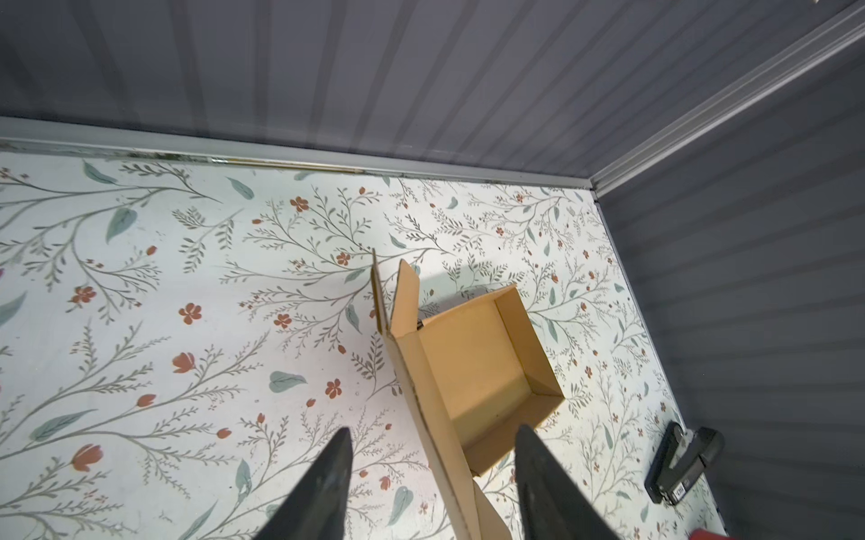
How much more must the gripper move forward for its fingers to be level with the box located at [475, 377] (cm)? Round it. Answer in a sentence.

Ignoring sideways offset, the box located at [475, 377] is ahead of the fingertips along the approach axis by 21 cm.

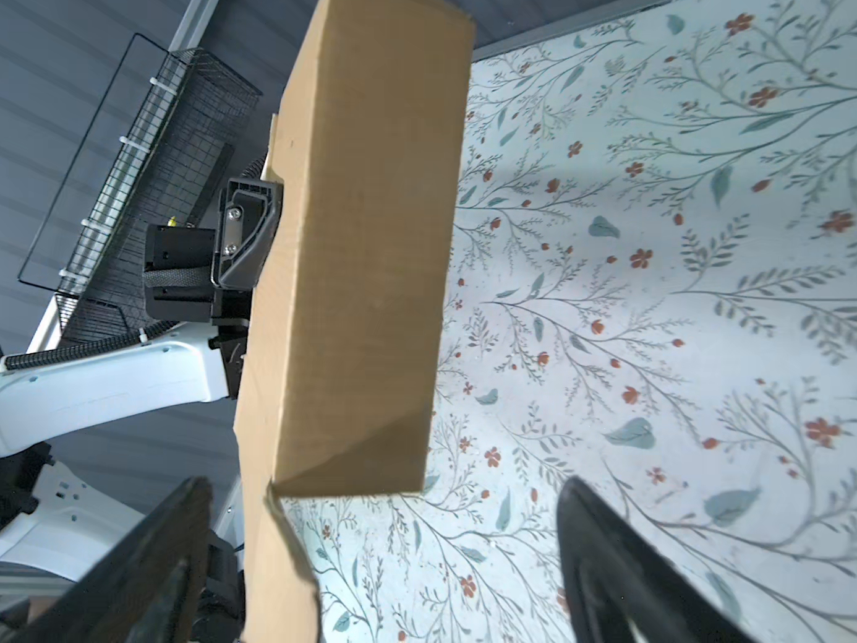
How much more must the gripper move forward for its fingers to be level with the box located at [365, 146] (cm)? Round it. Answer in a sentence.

Ignoring sideways offset, the box located at [365, 146] is ahead of the fingertips along the approach axis by 7 cm.

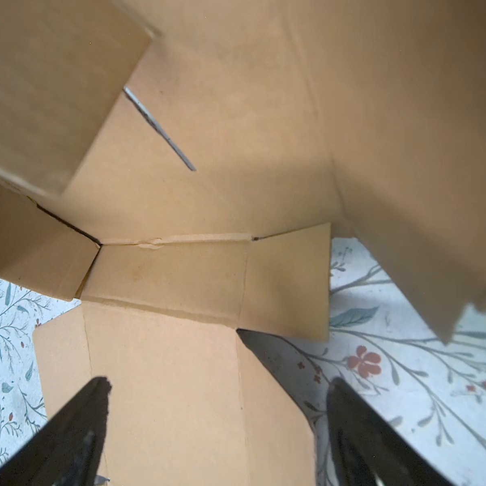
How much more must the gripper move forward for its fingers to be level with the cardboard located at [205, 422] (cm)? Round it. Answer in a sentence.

Ignoring sideways offset, the cardboard located at [205, 422] is ahead of the fingertips along the approach axis by 3 cm.

